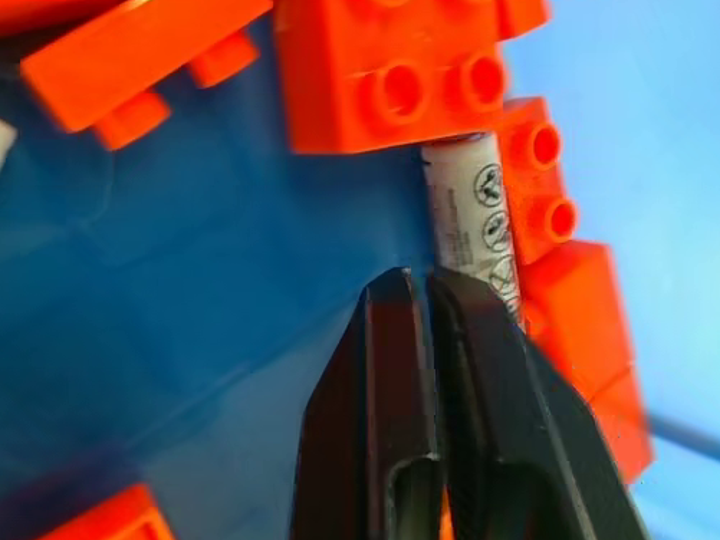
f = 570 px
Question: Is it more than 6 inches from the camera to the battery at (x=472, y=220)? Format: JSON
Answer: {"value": false}

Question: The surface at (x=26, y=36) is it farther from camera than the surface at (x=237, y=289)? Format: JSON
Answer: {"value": false}

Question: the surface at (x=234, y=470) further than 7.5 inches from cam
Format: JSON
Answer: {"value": false}

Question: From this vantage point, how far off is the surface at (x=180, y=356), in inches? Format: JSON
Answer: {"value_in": 3.6}

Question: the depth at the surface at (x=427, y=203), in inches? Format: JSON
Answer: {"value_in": 4.5}

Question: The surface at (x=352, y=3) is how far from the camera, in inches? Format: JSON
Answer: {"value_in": 3.2}

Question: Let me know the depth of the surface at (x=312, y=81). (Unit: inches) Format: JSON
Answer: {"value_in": 3.3}

